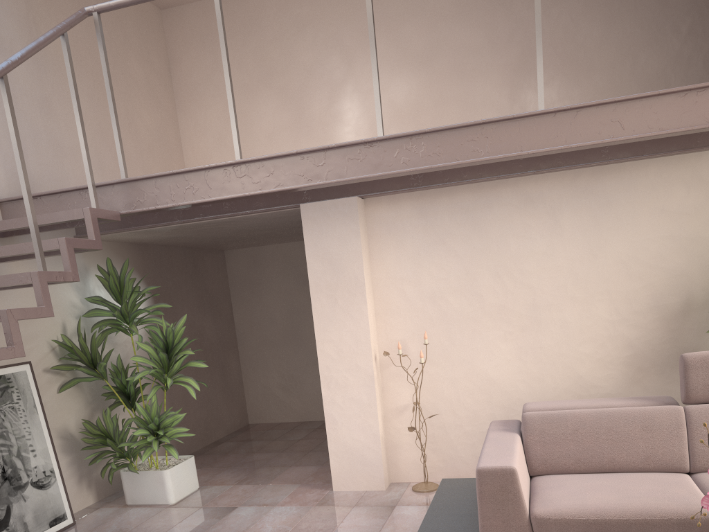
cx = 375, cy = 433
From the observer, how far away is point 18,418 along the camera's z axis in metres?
4.10

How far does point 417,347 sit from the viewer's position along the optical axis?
14.5ft

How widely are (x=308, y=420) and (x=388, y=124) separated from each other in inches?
128

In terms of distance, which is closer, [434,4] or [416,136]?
[416,136]

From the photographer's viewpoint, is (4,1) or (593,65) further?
(593,65)

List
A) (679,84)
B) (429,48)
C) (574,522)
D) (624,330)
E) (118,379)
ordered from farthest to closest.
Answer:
1. (429,48)
2. (679,84)
3. (118,379)
4. (624,330)
5. (574,522)

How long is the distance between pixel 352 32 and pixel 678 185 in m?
3.54

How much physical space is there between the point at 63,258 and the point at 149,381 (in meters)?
2.26

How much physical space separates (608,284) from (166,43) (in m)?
5.04

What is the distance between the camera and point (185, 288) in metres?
6.33

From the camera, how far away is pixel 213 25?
6013mm

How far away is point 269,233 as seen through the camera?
5.78m

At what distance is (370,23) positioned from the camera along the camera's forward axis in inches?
132

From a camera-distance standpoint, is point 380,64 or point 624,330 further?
point 380,64

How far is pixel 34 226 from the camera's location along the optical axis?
3282 millimetres

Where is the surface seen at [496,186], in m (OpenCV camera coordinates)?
(0.78, -1.60, 4.05)

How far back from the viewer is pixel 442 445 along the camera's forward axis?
4.56 m

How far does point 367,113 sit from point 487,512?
4.53m

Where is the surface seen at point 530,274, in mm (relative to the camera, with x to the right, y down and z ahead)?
(1016, -1047, 4133)

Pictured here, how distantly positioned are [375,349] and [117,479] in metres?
2.49

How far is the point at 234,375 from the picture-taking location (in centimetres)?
727

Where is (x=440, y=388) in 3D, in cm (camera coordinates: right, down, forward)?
(46, -32, 446)

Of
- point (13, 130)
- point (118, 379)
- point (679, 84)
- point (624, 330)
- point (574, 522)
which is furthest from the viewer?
point (679, 84)
